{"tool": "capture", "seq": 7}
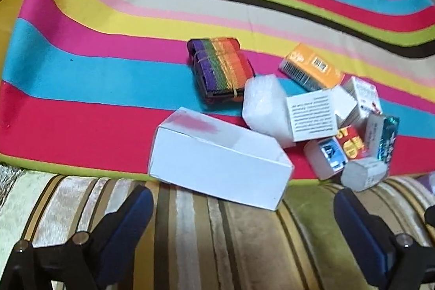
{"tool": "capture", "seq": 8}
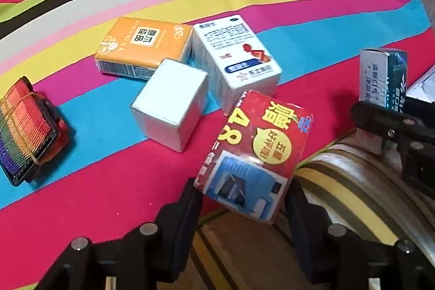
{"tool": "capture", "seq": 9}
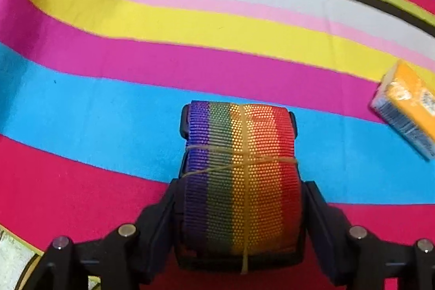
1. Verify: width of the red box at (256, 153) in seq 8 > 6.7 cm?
no
